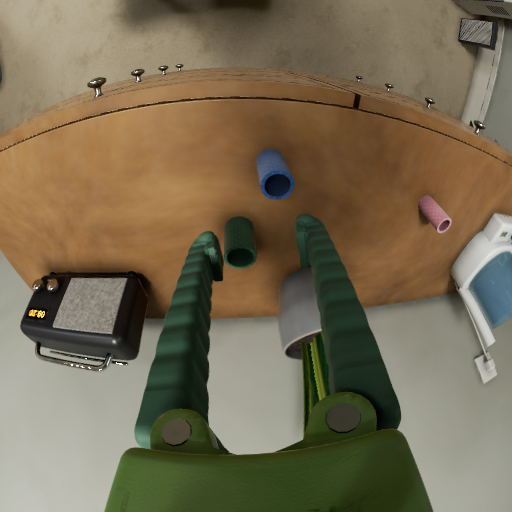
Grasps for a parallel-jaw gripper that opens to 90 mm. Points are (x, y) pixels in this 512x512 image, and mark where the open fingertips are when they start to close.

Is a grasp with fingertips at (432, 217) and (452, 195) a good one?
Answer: No

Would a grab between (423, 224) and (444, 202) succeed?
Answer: Yes

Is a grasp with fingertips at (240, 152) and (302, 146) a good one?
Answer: No

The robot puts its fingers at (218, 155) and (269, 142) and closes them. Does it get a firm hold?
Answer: No

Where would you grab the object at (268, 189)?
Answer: [[249, 180], [297, 166]]

